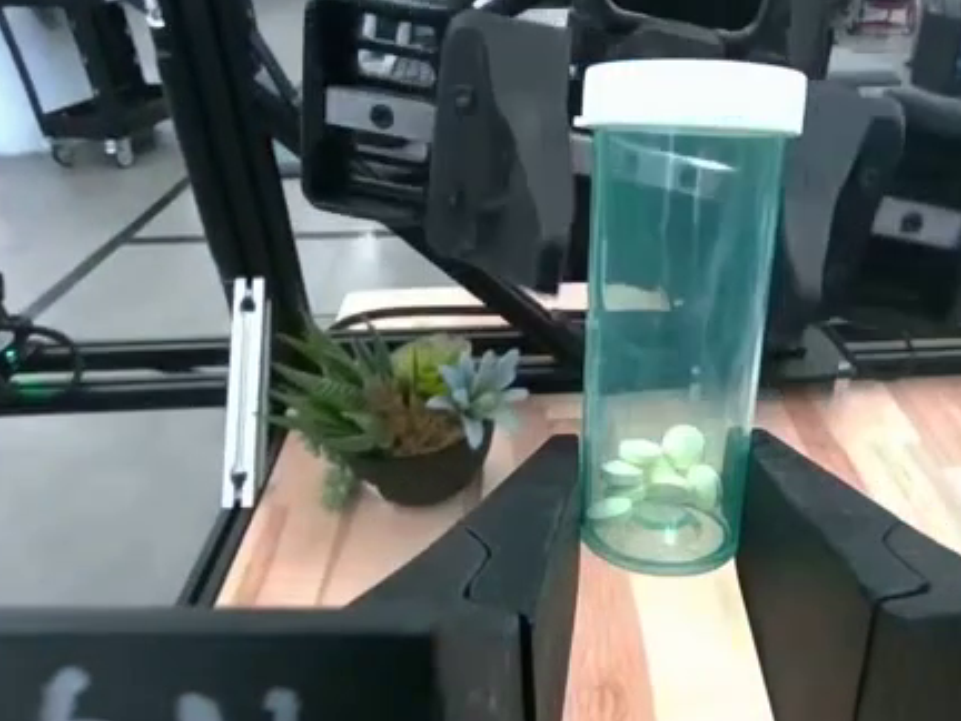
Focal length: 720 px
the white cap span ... 26mm
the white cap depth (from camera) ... 83mm
